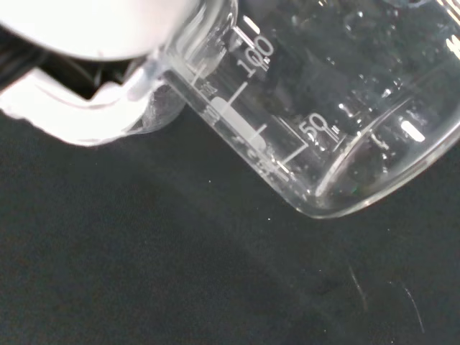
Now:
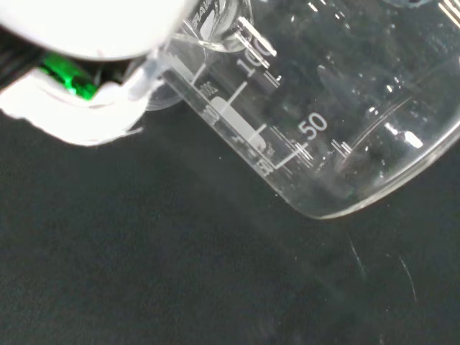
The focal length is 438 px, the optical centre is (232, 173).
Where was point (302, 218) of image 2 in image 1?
[297, 243]
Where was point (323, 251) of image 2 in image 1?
[321, 279]
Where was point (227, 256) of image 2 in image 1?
[218, 283]
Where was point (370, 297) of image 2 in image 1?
[373, 329]
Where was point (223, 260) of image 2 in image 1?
[214, 288]
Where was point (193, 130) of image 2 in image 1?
[182, 153]
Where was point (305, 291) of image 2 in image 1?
[302, 321]
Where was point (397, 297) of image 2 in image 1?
[403, 328]
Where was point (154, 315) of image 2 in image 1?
out of view
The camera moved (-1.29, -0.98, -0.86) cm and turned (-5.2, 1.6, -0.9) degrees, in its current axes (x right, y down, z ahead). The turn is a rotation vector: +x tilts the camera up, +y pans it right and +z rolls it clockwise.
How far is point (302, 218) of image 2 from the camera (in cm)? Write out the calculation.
In image 1: (297, 243)
Lens distortion: small
Without the rotation = (297, 243) rotated by (5.2, -1.6, 0.9) degrees = (283, 203)
Shift in x = 283 - 302 = -19 px
Pixels from centre = 283 - 232 = 51 px
Depth = (focal length × move right - pixels from centre × move ahead) / shift = (438 × (-1.29) - 51 × (-0.86)) / (-19) = (-565.02 - (-43.86)) / (-19) = -521.16 / (-19) = 27.4 cm
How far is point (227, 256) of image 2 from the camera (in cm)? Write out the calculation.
In image 1: (218, 283)
Lens distortion: small
Without the rotation = (218, 283) rotated by (5.2, -1.6, 0.9) degrees = (205, 241)
Shift in x = 205 - 227 = -22 px
Pixels from centre = 205 - 232 = -27 px
Depth = (focal length × move right - pixels from centre × move ahead) / shift = (438 × (-1.29) - (-27) × (-0.86)) / (-22) = (-565.02 - 23.22) / (-22) = -588.24 / (-22) = 26.7 cm
